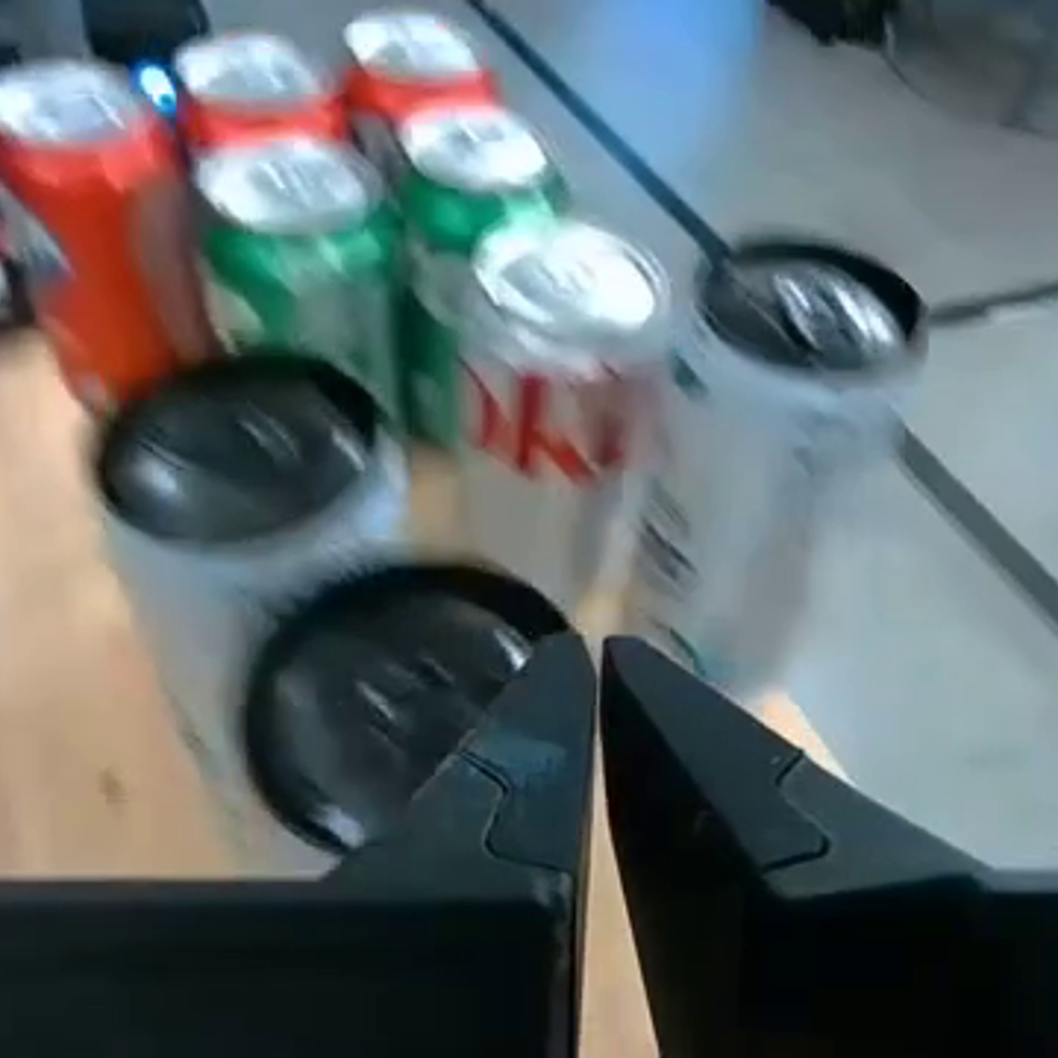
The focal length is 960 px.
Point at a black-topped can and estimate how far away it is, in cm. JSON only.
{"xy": [251, 459], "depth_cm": 17.2}
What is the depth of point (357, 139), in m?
0.377
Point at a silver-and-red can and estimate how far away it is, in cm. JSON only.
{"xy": [415, 63], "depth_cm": 37.0}
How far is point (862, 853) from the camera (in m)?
0.061
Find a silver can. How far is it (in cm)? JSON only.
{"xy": [800, 348], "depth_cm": 20.7}
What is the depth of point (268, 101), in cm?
34.0
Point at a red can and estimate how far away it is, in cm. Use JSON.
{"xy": [257, 92], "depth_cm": 34.4}
